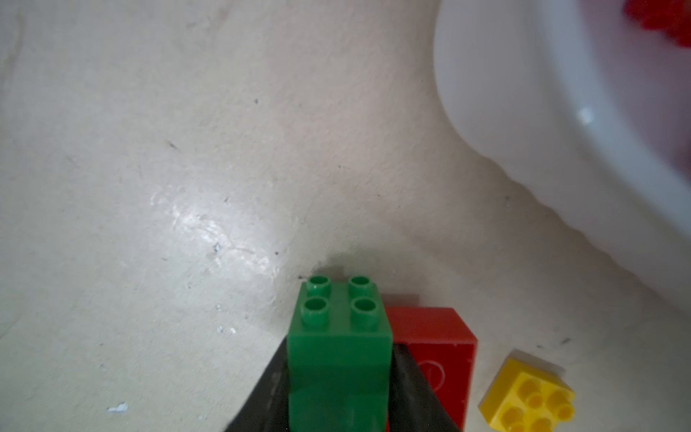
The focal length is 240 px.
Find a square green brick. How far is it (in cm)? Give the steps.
Position in the image: (339, 333)
Edges: (287, 353), (391, 353)
Size in the image = 391 - 287 = 104 px
Physical size ~ 3.3 cm
Distance from the camera = focal length * physical size / size in the image = 240 * 3.3 / 104 = 7.6 cm
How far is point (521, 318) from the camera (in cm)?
12.3
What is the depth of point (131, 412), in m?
0.124
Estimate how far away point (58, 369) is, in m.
0.118
